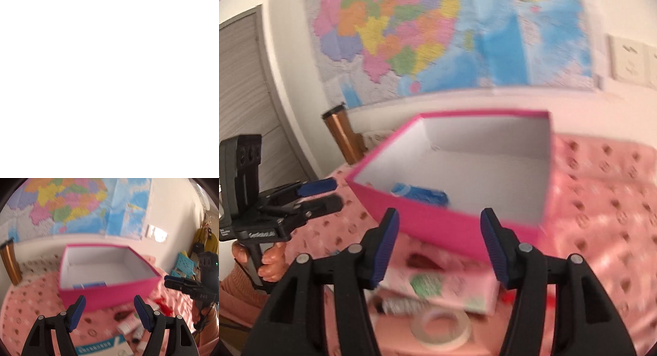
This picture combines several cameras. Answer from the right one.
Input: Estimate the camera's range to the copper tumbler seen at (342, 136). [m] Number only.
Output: 0.509
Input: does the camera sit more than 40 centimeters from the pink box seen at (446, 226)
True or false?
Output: False
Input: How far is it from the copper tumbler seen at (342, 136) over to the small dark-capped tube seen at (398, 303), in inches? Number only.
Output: 19.5
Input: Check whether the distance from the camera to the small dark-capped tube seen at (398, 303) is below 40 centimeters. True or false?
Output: True
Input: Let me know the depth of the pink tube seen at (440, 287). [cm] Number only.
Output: 17.6
